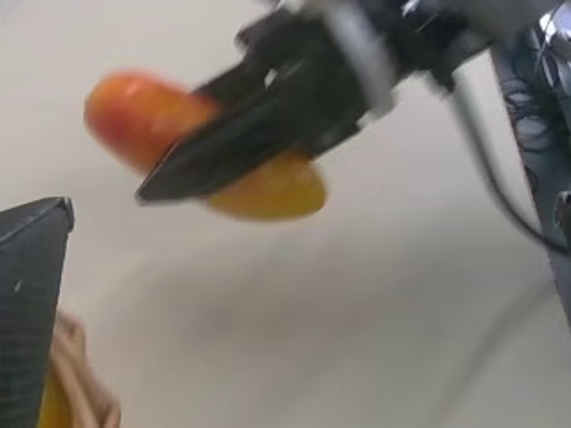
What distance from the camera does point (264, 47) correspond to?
29.4 cm

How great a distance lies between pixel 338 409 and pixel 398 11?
17.2 cm

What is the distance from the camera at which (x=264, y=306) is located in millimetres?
356

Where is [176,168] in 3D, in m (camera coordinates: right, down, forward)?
(-0.044, -0.018, 0.285)

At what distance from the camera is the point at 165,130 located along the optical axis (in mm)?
288

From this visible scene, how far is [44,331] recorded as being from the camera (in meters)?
0.09

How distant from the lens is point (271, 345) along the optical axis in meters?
0.34

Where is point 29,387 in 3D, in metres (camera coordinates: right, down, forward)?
(-0.029, 0.020, 0.080)

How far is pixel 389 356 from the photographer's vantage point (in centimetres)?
34.2

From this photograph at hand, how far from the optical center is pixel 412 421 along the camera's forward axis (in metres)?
0.32

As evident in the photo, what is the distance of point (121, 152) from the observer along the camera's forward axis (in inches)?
11.83

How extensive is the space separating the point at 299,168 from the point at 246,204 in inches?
1.19

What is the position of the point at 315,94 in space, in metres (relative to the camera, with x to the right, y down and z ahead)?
(0.011, -0.047, 0.278)

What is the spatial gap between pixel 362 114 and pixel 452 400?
0.14 m

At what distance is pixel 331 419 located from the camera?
0.32m

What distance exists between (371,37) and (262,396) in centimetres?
16.2
